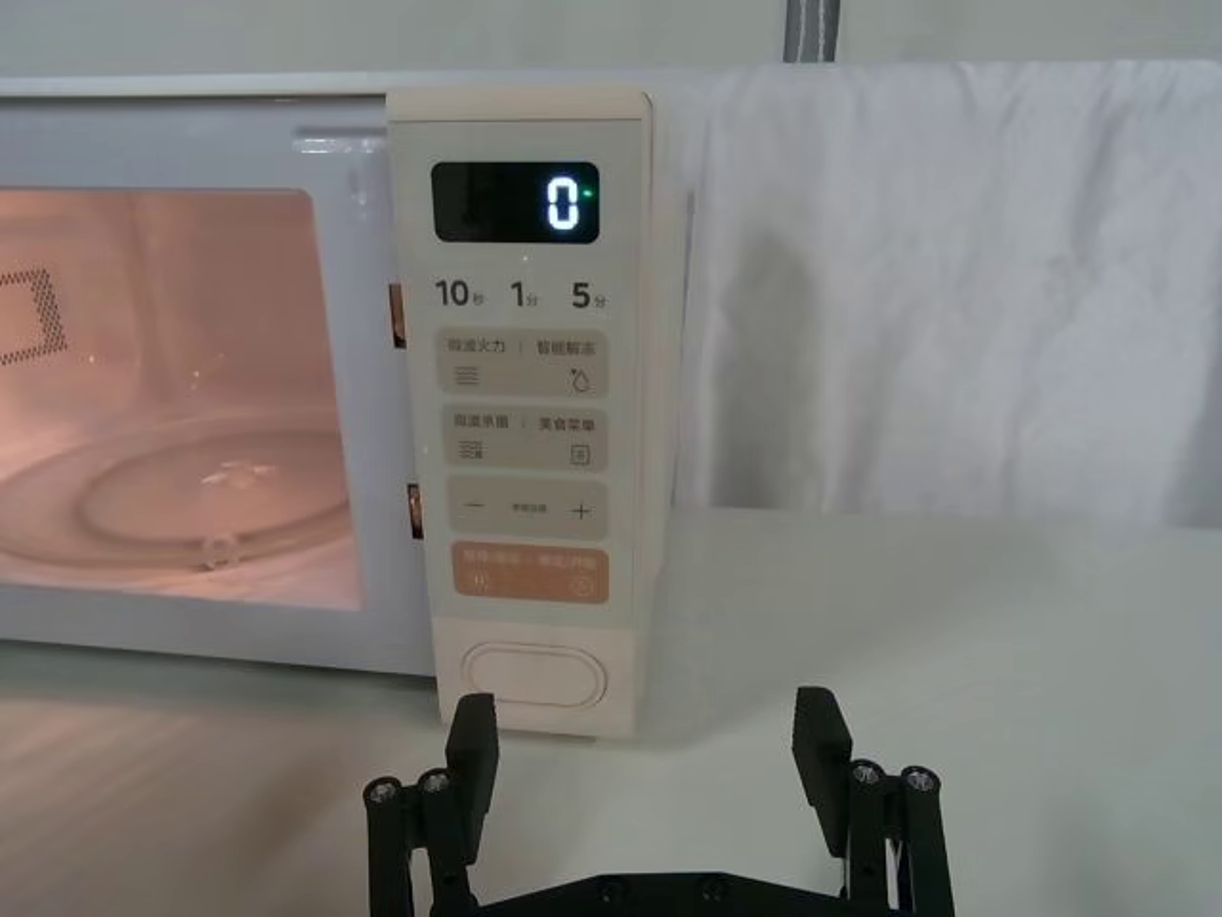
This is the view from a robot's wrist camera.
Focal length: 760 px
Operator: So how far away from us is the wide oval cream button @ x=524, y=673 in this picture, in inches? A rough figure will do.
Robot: 12 in.
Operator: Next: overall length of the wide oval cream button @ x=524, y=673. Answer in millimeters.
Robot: 58 mm.
